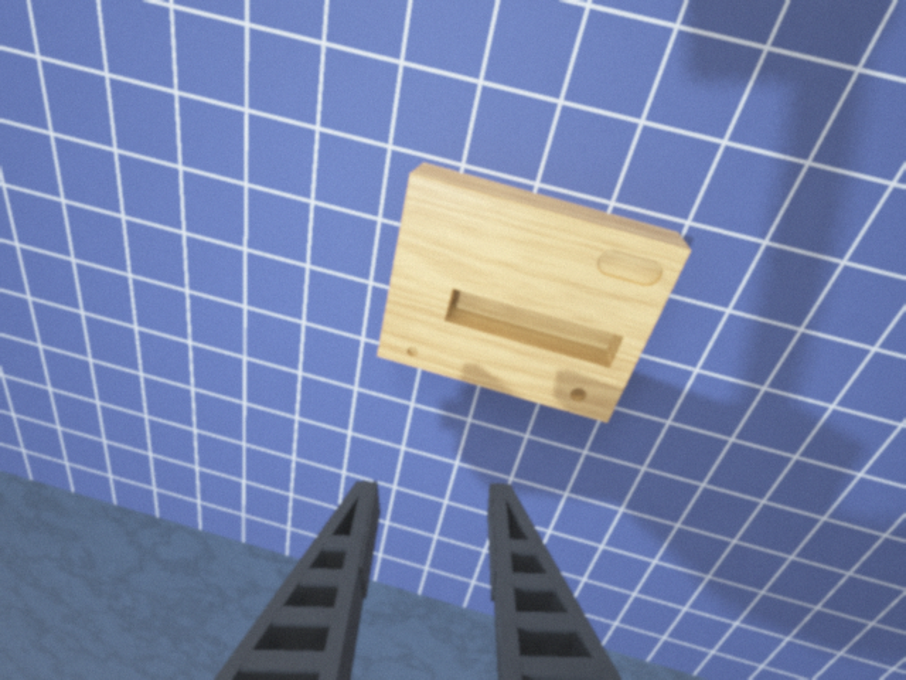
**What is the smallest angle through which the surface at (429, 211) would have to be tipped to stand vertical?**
90°.

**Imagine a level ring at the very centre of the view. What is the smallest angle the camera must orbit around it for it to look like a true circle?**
30°.

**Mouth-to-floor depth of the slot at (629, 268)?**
0.4cm.

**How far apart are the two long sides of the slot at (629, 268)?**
1.1cm.

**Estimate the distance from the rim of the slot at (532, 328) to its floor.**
1.6cm.

